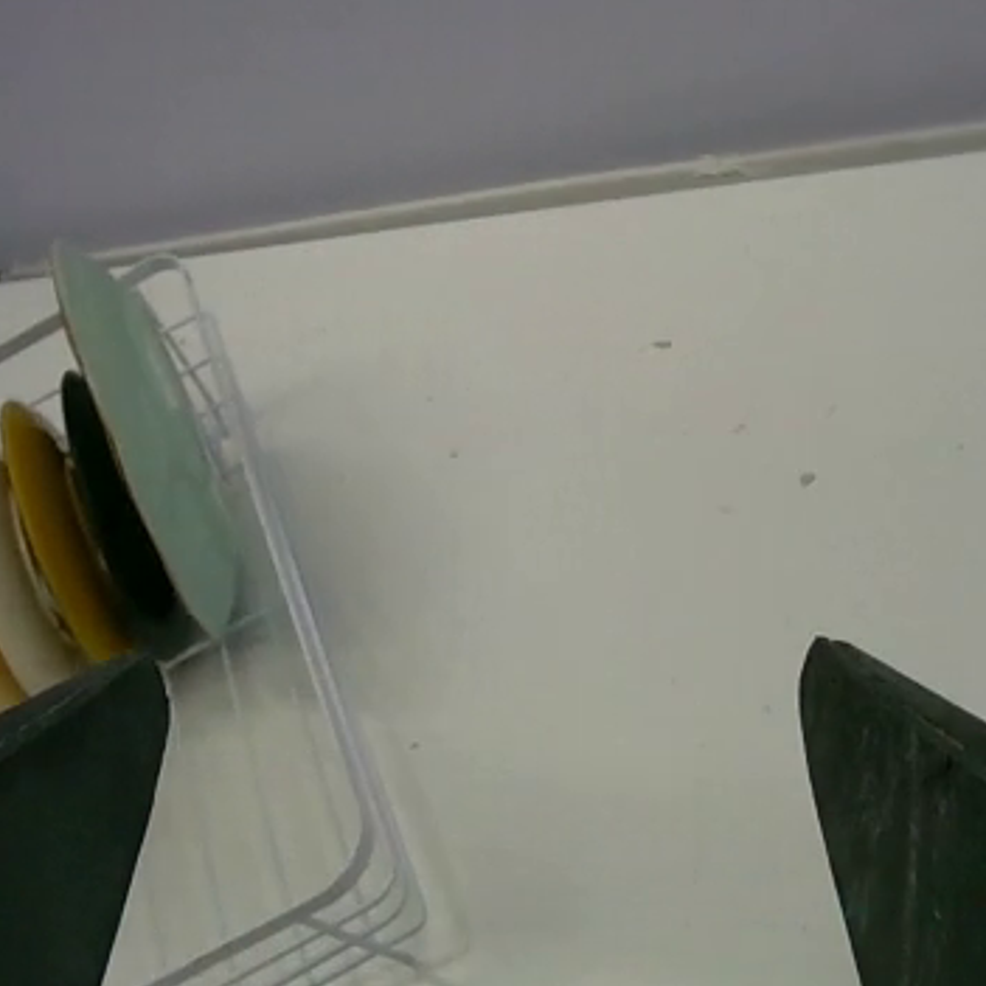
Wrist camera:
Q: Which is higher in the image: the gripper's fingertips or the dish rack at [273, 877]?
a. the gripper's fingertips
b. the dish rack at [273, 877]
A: a. the gripper's fingertips
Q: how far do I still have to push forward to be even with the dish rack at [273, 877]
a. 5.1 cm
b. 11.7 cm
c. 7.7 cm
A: b. 11.7 cm
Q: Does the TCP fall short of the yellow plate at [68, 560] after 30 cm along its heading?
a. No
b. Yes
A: a. No
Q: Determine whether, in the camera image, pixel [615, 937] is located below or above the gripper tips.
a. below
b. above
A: a. below
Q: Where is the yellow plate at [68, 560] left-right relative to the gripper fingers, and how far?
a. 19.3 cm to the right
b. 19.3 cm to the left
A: b. 19.3 cm to the left
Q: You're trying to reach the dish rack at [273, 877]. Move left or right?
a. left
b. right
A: a. left
